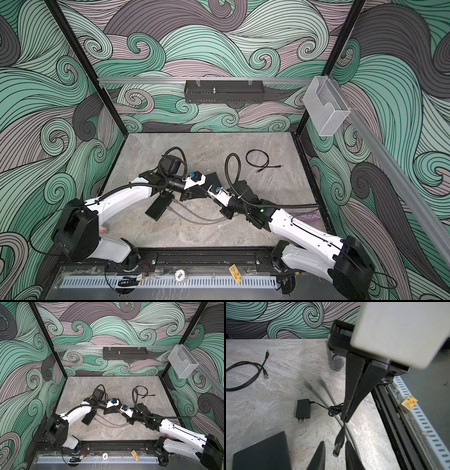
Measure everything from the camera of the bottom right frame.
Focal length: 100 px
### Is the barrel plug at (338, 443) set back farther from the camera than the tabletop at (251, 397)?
Nope.

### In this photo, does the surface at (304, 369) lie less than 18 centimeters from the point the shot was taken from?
Nope.

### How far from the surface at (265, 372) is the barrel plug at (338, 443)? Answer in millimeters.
About 410 millimeters.

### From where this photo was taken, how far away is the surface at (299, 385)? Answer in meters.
About 0.352 meters.

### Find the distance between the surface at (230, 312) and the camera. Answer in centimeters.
About 48.0 centimeters.

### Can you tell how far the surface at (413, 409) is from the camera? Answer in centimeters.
About 32.5 centimeters.

